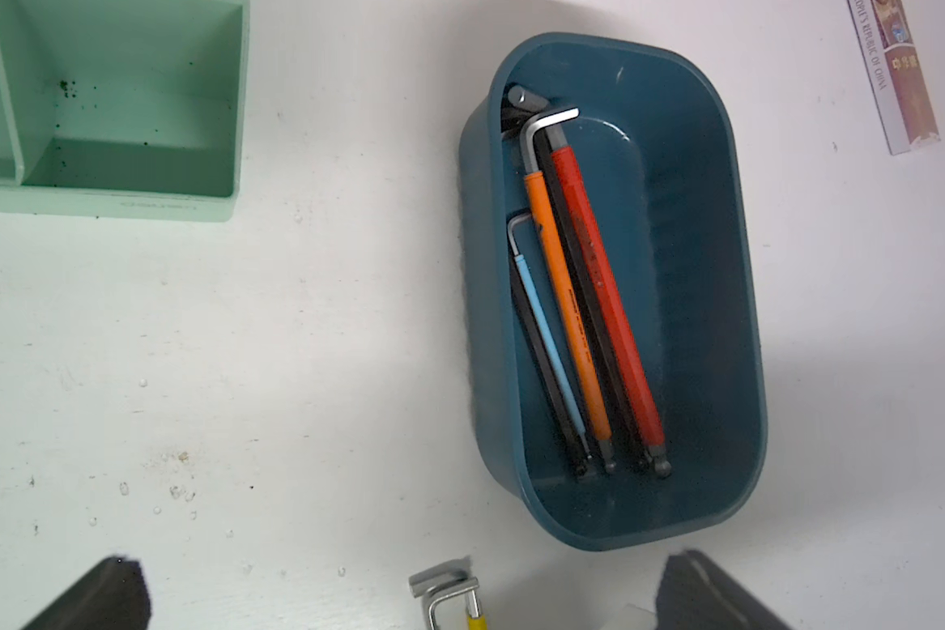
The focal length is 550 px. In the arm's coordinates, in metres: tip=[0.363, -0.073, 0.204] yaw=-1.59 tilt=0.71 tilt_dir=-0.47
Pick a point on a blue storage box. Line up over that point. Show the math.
Blue storage box: pixel (650, 138)
Where the gripper would land: (270, 438)
Gap right in the picture ≈ 0.240 m
Gap up in the picture ≈ 0.173 m
Picture right, in the arm's axes = (cos(yaw), sin(yaw)) = (cos(-1.59), sin(-1.59)) = (-0.019, -1.000)
Picture up, in the arm's axes = (-sin(yaw), cos(yaw)) = (1.000, -0.019)
Move = gap right * picture right + gap up * picture up = 0.240 * (-0.019, -1.000) + 0.173 * (1.000, -0.019) = (0.168, -0.243) m
Goal = tip + move = (0.363, -0.073) + (0.168, -0.243) = (0.531, -0.316) m
Length of the move = sqrt(0.168^2 + (-0.243)^2) = 0.295 m
Lined up before moving (within 0.02 m)? 0.295 >= 0.02, so no
